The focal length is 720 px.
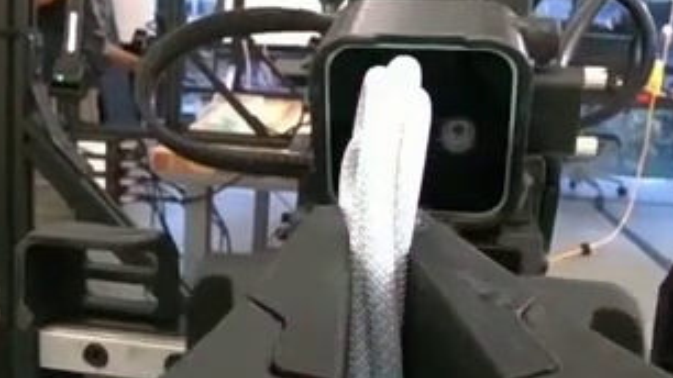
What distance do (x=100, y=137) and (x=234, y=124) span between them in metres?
0.315

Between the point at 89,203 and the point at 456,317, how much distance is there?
48.7cm

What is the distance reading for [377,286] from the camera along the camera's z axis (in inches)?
3.62

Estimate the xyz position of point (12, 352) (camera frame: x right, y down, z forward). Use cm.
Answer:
(-23.6, 11.9, 52.3)

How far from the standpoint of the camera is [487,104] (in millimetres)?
149

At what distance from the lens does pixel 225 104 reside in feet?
6.179

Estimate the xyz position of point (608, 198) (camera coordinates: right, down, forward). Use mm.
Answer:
(1590, 49, 4261)

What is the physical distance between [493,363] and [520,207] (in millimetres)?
103

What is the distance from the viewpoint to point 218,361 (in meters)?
0.065

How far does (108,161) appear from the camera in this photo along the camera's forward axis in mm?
1620

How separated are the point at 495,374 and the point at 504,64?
0.095 m

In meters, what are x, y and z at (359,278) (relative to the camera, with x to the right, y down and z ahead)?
(0.003, 0.011, 0.093)

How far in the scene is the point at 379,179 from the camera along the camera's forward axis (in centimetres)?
9.9

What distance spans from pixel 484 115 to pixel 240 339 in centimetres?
9.5

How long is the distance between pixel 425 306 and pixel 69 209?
50.5cm

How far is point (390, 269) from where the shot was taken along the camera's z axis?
0.299ft

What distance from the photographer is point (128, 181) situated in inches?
64.91

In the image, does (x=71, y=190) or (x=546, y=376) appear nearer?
(x=546, y=376)

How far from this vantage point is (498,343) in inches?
2.62
